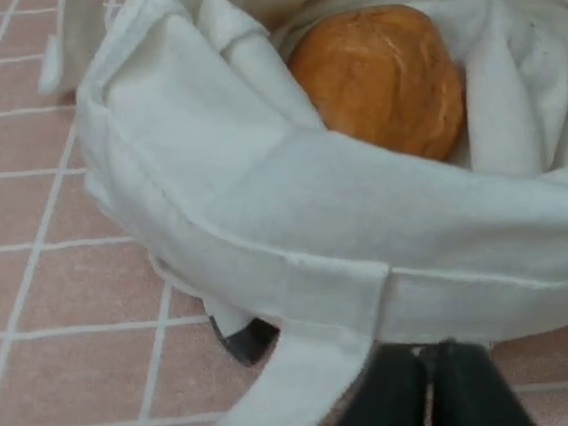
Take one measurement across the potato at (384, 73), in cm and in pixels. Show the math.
True span ≈ 5.9 cm
Edge pixels: (297, 46), (466, 99)
Apparent span = sqrt((466 - 297)^2 + (99 - 46)^2) = 177 px
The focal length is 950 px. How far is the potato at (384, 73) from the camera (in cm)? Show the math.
Depth = focal length * true span / apparent span = 950 * 5.9 / 177 = 31.7 cm
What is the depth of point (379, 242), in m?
0.212
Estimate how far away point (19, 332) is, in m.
0.304
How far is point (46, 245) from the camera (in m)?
0.332
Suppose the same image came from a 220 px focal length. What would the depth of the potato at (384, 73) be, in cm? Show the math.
Depth = focal length * true span / apparent span = 220 * 5.9 / 177 = 7.3 cm
